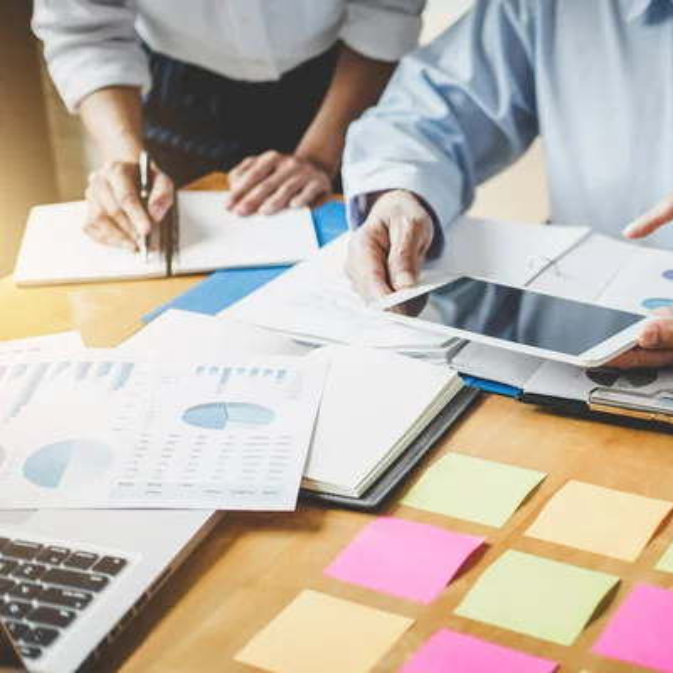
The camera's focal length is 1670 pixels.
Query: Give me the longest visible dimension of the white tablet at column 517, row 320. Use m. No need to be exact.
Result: ~0.19 metres
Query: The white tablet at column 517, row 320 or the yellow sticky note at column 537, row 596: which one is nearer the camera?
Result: the yellow sticky note
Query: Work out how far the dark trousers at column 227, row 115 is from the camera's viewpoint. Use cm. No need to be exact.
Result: ~190 centimetres
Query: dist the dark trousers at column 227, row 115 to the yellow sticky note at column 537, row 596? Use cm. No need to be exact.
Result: ~103 centimetres
